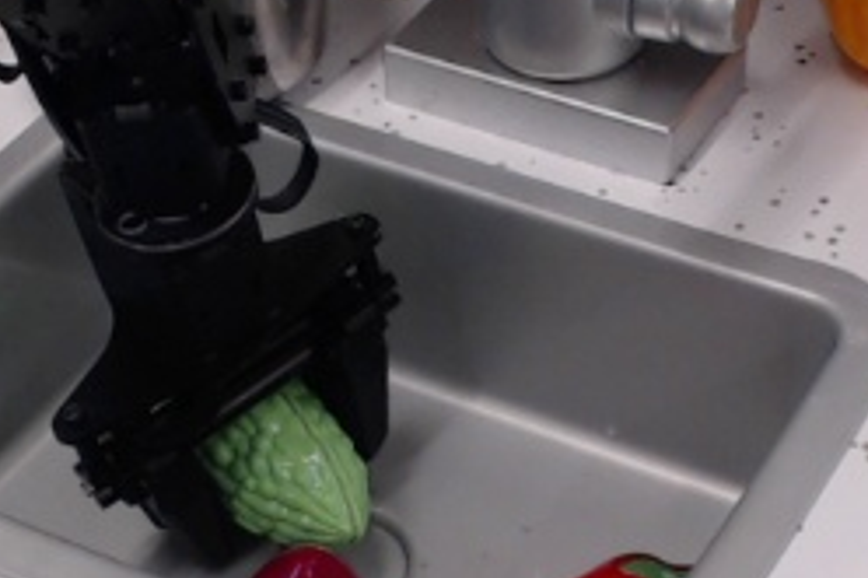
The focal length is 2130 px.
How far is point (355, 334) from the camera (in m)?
0.566
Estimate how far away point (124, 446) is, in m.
0.541
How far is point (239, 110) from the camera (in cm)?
49.2
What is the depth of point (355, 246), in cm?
56.2
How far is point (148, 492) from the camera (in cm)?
55.0
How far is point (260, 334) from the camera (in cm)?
54.5
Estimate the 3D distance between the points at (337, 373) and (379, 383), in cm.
1.2
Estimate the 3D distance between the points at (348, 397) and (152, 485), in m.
0.068
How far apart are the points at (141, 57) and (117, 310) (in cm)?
8.4
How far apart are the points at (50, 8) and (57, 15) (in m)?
0.004
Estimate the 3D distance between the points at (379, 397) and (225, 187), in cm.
9.9
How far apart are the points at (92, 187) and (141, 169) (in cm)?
3.3
